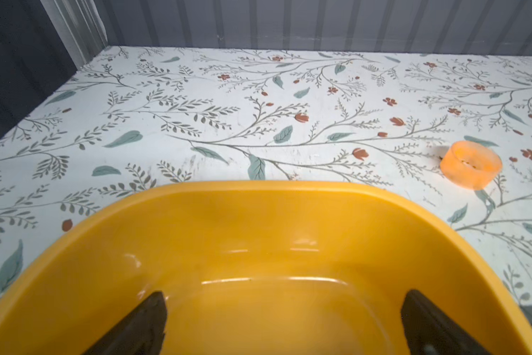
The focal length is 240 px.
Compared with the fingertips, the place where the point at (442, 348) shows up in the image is lower.
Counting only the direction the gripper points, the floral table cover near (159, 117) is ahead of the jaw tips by 7 inches.
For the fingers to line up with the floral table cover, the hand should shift 5 inches left.
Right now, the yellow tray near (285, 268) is 2 inches from the gripper tips.
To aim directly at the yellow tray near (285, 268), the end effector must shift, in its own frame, down.
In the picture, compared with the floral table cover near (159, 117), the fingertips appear lower.
